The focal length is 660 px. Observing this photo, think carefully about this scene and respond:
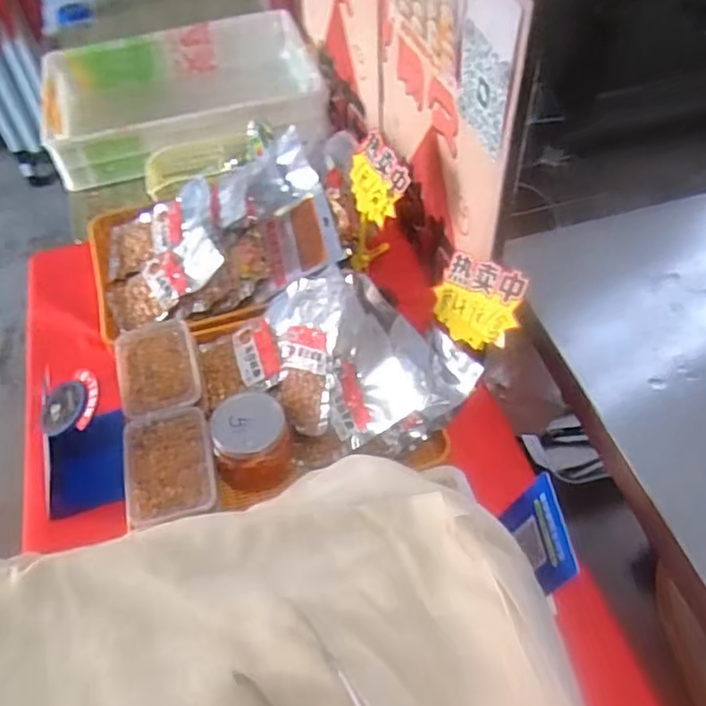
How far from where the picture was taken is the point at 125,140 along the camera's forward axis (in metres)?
1.398

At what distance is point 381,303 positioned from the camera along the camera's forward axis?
983 mm

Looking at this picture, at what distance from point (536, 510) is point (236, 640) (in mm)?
367

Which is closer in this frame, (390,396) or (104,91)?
(390,396)

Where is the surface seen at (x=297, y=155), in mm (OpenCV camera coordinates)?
(-108, -380, 1272)

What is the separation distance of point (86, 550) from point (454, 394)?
496mm

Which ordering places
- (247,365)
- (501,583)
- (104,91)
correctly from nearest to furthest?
(501,583) → (247,365) → (104,91)

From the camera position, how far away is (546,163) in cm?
254.6

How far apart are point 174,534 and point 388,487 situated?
0.837ft

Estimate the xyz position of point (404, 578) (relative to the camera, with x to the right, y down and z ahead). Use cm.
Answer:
(5.7, 24.8, 72.6)

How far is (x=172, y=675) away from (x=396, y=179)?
71.7 centimetres

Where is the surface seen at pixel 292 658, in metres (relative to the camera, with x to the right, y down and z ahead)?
(-0.063, 0.320, 0.691)

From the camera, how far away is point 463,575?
694mm

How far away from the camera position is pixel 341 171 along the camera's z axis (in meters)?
1.212

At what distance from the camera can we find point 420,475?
2.618ft

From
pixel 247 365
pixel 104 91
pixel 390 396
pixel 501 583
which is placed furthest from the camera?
pixel 104 91

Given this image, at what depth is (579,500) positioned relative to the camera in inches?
55.84

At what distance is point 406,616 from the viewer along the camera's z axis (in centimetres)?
70.5

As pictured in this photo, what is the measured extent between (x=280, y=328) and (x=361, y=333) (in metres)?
0.156

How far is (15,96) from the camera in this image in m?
2.397

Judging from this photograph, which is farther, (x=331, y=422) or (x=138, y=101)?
(x=138, y=101)

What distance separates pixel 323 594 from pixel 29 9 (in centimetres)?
241.2

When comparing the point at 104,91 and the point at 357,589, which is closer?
the point at 357,589
